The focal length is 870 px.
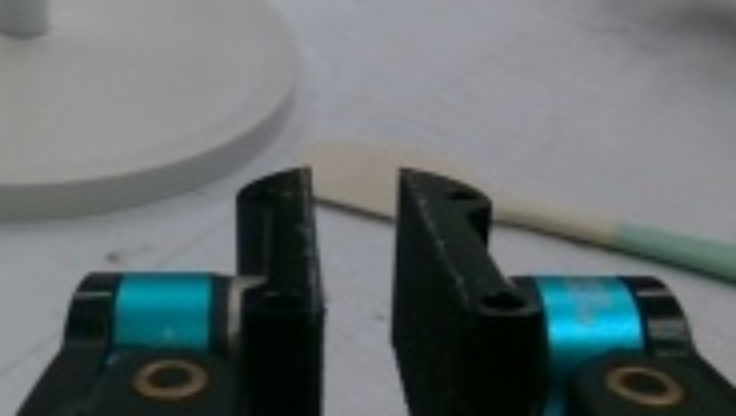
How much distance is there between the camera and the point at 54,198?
23.8 centimetres

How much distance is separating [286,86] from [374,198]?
0.06 m

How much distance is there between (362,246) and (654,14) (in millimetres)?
293

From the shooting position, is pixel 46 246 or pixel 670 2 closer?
pixel 46 246

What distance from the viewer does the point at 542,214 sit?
0.951 ft

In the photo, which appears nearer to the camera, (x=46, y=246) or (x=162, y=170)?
(x=46, y=246)

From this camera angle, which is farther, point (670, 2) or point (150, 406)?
point (670, 2)

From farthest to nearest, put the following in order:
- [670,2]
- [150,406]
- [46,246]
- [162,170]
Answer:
1. [670,2]
2. [162,170]
3. [46,246]
4. [150,406]

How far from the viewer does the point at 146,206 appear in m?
0.26

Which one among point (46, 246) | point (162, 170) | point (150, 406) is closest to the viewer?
point (150, 406)

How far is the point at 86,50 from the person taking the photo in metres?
0.30

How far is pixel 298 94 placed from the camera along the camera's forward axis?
333 mm

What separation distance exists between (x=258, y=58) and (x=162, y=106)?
56mm

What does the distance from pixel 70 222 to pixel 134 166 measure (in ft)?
0.08

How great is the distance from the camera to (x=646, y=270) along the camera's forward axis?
11.13 inches

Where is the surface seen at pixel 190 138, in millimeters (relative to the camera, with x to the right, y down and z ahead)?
(-57, -22, 271)

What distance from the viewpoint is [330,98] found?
33.4 centimetres

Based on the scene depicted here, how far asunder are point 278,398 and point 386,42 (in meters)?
0.32

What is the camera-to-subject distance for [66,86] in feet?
0.92

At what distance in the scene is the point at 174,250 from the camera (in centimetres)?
24.2

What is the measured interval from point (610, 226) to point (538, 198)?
1.09 inches

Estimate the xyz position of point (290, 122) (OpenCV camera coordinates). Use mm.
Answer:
(-29, -31, 315)

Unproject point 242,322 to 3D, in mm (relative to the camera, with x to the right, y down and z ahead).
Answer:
(-12, 10, 79)
